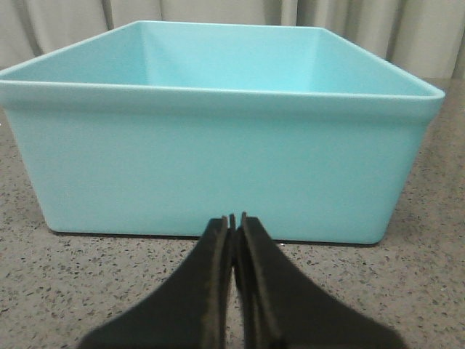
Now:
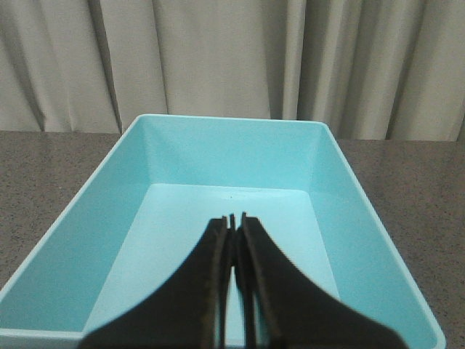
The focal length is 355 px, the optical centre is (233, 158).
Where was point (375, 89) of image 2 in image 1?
[372, 23]
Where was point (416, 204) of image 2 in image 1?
hidden
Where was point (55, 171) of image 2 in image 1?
hidden
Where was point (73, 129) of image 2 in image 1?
hidden
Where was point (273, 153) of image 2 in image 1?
[272, 61]
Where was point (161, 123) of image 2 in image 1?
[160, 30]
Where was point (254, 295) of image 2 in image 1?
on the gripper
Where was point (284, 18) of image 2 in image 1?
out of view
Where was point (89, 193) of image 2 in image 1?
[89, 50]
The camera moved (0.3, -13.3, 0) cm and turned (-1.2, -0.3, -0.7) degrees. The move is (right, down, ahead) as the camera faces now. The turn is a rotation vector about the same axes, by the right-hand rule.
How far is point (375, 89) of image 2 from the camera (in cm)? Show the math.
Same point in image 1: (372, 23)
Lens distortion: small
Corrected for the turn = (372, 23) rotated by (1.2, 0.3, 0.7) degrees = (377, 16)
Shift in y = 16 - 89 = -73 px
Pixels from centre = 16 - 158 = -142 px
Depth = (focal length * move down - pixels from centre * move ahead) / shift = (355 * (-13.3) - (-142) * 0) / (-73) = (-4721.5 - 0) / (-73) = -4721.5 / (-73) = 64.7 cm
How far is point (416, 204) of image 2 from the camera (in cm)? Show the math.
Same point in image 1: hidden, so can't triangulate
Estimated depth: about 49.0 cm
